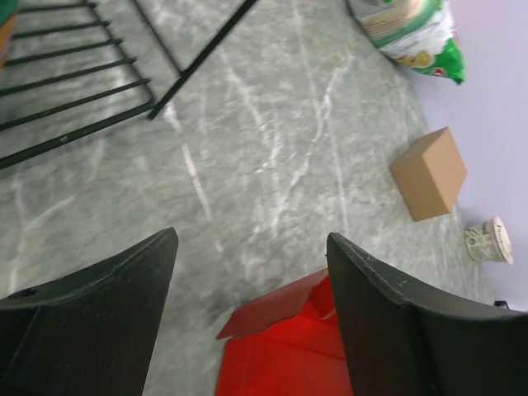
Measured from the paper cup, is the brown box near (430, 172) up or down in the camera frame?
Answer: up
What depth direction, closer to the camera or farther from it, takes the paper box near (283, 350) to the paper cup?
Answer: farther
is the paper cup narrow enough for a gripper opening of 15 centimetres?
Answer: yes
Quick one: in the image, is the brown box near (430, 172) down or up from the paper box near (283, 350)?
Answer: up
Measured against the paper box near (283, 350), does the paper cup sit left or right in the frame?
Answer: right
